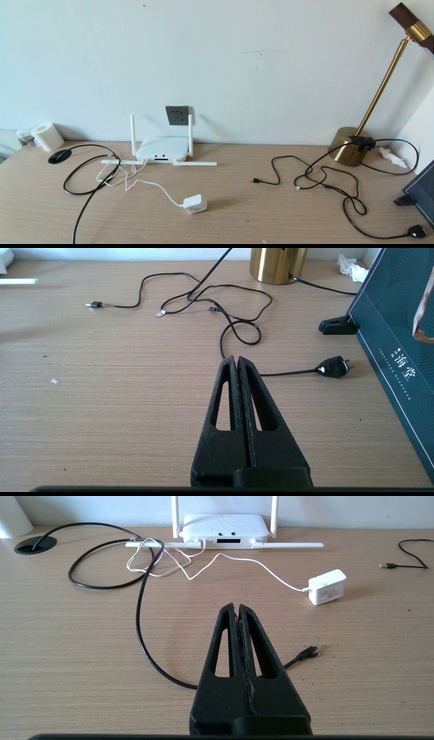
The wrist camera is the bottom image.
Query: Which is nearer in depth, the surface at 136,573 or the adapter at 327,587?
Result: adapter at 327,587
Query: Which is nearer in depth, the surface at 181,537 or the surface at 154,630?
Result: surface at 154,630
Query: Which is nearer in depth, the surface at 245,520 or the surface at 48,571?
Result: surface at 48,571
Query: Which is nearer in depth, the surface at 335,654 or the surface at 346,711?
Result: surface at 346,711
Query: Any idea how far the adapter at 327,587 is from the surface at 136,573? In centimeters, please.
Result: 36.0
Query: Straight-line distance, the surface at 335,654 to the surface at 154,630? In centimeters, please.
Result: 27.7
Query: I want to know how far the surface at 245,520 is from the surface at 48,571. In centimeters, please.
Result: 45.1
